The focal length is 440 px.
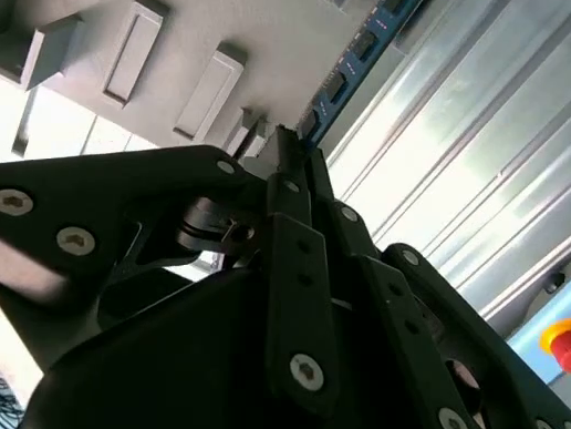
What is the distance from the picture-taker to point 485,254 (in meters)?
0.320

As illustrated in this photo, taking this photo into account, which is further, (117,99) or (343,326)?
(117,99)

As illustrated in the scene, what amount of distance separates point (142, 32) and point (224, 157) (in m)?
0.133

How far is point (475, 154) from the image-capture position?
27.6 cm

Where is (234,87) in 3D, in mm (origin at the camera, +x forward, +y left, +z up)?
(241, 29, 71)

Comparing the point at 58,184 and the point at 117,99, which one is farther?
the point at 117,99

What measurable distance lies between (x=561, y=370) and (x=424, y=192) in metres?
0.174

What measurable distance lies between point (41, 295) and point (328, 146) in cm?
21.2

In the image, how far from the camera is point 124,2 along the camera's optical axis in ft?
0.708

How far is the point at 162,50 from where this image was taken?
22.9 centimetres

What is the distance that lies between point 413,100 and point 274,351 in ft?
0.722

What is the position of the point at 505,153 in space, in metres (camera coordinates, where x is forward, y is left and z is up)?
(0.276, -0.136, 0.038)

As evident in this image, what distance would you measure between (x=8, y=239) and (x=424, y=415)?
0.232 ft

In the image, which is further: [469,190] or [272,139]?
[469,190]

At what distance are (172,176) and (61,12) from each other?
6.99 inches

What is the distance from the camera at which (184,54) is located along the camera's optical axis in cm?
23.1

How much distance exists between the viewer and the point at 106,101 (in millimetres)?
243

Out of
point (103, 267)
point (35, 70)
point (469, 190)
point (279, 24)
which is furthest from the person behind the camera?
point (469, 190)

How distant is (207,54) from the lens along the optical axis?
23.1 centimetres

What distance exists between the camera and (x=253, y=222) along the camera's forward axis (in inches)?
4.53

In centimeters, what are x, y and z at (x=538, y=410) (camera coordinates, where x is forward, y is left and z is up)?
(9.2, -5.0, -3.9)

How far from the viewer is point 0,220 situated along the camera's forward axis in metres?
0.069

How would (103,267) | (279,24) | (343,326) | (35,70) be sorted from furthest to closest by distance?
(279,24) → (35,70) → (343,326) → (103,267)
